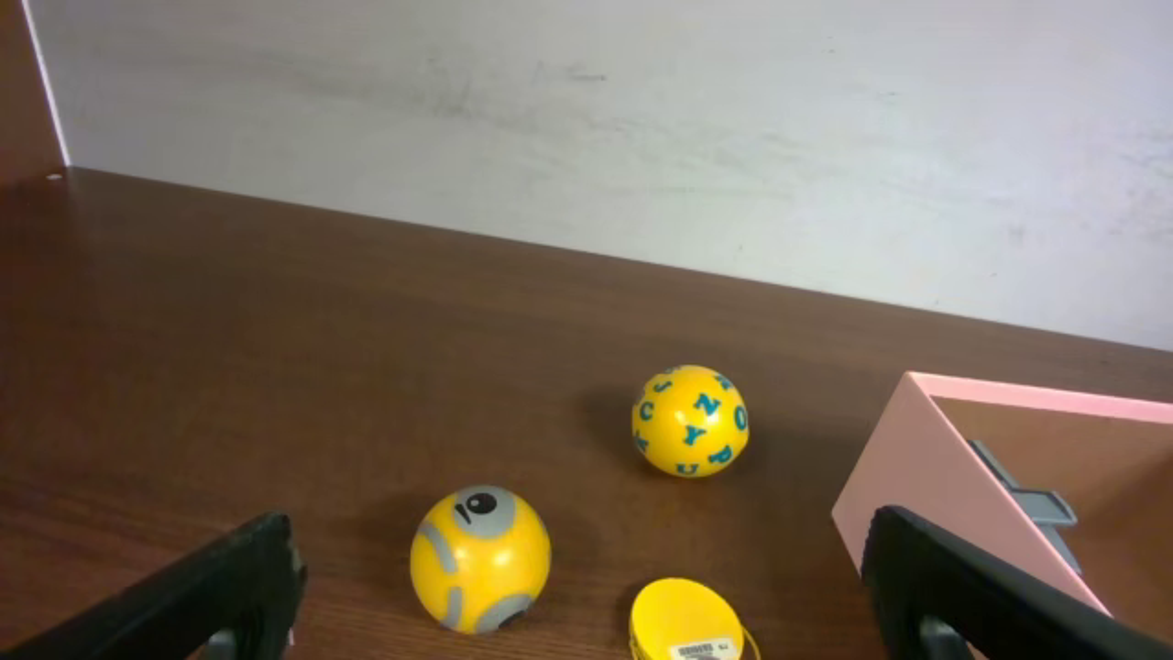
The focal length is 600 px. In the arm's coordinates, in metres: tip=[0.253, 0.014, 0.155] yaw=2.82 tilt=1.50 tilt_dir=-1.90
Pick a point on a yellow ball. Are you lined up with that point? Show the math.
Yellow ball: at (482, 539)
Spot straight below the gripper: below the picture
Error right in the picture ≈ -0.023 m
Error up in the picture ≈ 0.091 m
Picture right, in the arm's axes = (cos(yaw), sin(yaw)) = (cos(2.82), sin(2.82)) = (-0.949, 0.316)
Picture up, in the arm's axes = (-sin(yaw), cos(yaw)) = (-0.316, -0.949)
Move = error right × picture right + error up × picture up = -0.023 × (-0.949, 0.316) + 0.091 × (-0.316, -0.949) = (-0.007, -0.094) m
Goal = tip + move = (0.253, 0.014) + (-0.007, -0.094) = (0.246, -0.080) m
Distance to move = √((-0.007)² + (-0.094)²) = 0.094 m
Lined up (within 0.02 m)? 0.094 ≥ 0.02, so no
